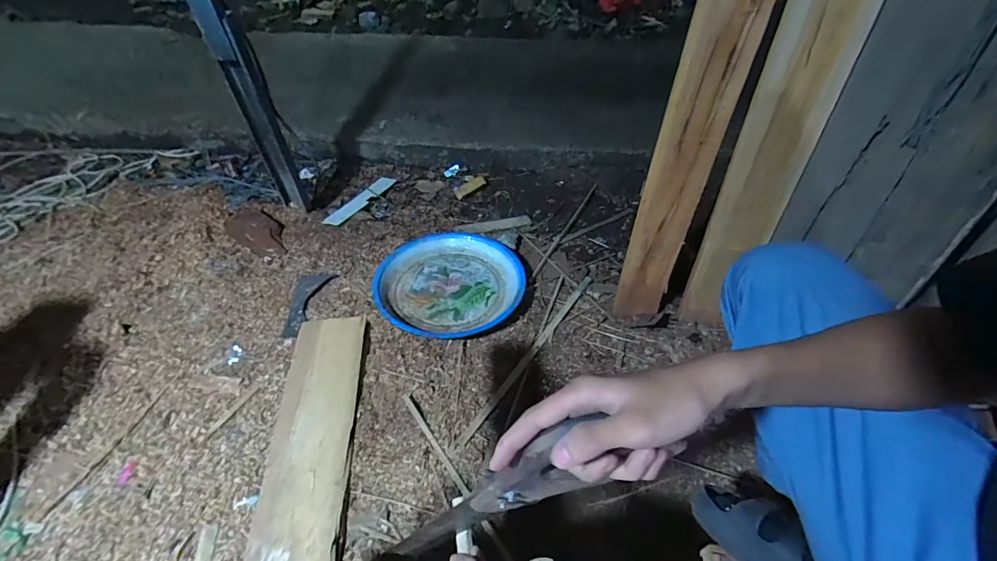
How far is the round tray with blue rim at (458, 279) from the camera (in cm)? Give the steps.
Edge pixels: (371, 286), (527, 285)
Real span ≈ 41.8 cm
Span in pixels = √((527 - 371)² + (286 - 285)²) = 156 px
Focal length ≈ 430 px
Depth = focal length · real span / span in pixels = 430 · 41.8 / 156 = 115.2 cm
